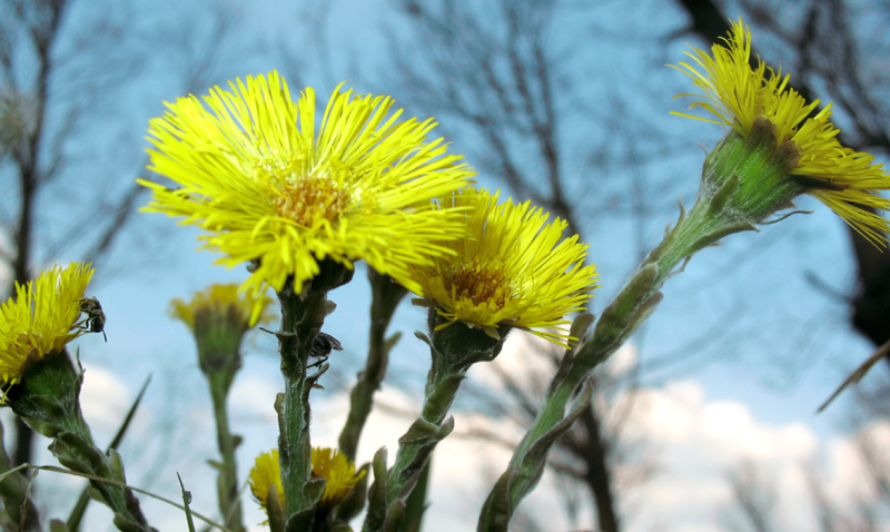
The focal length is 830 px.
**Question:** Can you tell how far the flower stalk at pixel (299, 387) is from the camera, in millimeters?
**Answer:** 73 millimeters

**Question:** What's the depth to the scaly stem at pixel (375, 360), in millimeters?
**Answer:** 99 millimeters

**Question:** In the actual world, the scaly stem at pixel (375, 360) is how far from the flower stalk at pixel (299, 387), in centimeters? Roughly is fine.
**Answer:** 3 centimeters

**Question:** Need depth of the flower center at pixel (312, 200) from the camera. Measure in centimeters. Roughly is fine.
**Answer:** 8 centimeters

